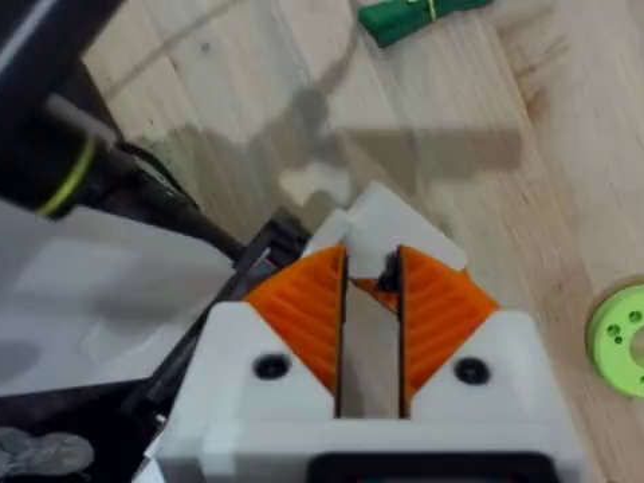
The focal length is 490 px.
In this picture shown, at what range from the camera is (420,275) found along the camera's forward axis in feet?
0.536

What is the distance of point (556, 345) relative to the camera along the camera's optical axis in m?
0.389

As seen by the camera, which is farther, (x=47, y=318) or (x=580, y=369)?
(x=580, y=369)

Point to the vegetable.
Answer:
(417, 15)

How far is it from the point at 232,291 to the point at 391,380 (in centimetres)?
24.6

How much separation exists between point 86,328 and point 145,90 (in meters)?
0.271

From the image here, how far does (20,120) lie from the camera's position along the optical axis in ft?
0.334

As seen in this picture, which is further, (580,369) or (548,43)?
(580,369)

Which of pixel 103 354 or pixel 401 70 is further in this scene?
pixel 401 70

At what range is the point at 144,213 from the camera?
20.5cm

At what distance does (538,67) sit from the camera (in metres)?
0.356

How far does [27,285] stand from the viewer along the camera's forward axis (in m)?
0.144

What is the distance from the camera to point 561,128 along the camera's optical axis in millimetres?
361

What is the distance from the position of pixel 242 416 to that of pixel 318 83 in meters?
0.308

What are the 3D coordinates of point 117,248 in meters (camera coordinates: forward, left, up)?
(0.163, 0.065, -0.002)

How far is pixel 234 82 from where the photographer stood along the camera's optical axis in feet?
1.248

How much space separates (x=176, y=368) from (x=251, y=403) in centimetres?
9.7

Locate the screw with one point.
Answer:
(391,273)

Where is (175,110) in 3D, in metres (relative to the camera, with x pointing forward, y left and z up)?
(0.389, 0.113, 0.101)
